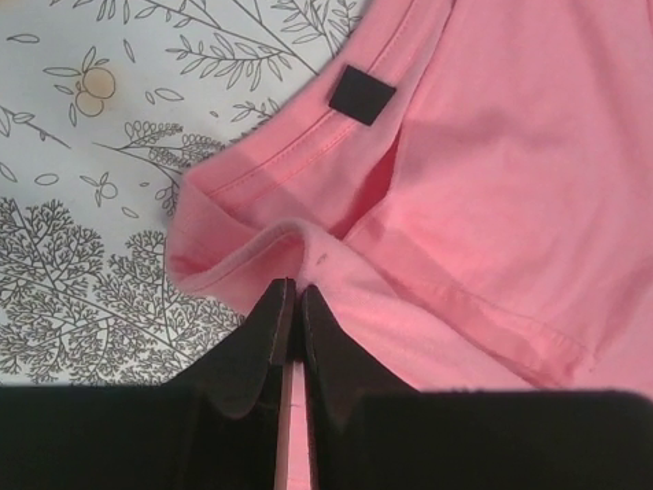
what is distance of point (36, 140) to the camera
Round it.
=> roughly 17 centimetres
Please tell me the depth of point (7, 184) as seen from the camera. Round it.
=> roughly 17 centimetres
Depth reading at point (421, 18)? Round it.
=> roughly 18 centimetres
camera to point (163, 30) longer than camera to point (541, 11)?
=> nope
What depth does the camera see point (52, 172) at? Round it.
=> roughly 17 centimetres
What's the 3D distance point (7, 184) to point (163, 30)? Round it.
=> roughly 7 centimetres
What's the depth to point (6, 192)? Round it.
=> roughly 17 centimetres
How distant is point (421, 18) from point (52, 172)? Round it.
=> roughly 14 centimetres
